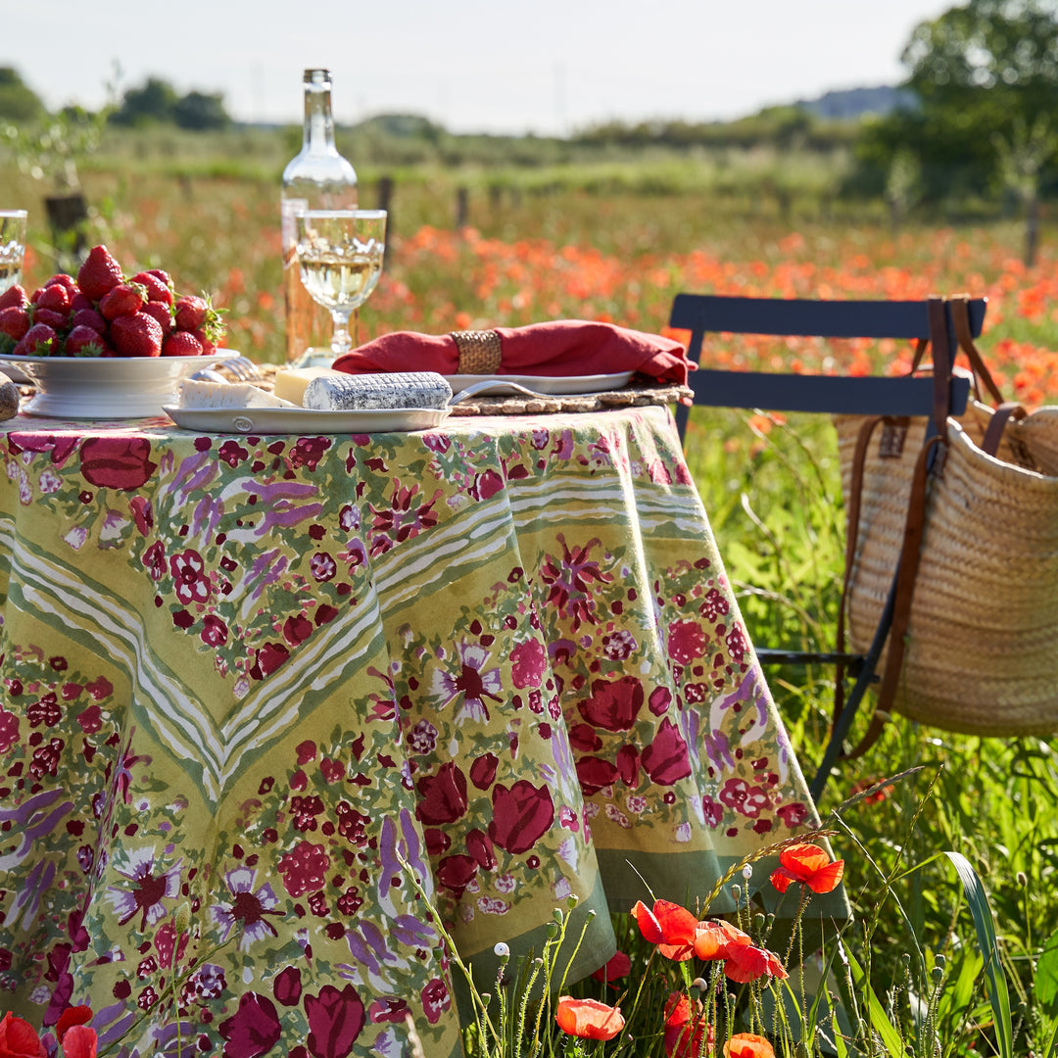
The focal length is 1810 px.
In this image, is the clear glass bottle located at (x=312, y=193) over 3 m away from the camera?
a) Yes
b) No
b) No

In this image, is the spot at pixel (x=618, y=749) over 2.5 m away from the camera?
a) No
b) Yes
a) No

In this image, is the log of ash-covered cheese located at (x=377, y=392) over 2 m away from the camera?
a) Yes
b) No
b) No

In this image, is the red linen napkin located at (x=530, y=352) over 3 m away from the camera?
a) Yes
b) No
b) No

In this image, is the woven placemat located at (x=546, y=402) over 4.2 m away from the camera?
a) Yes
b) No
b) No

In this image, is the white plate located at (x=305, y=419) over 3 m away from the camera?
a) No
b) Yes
a) No

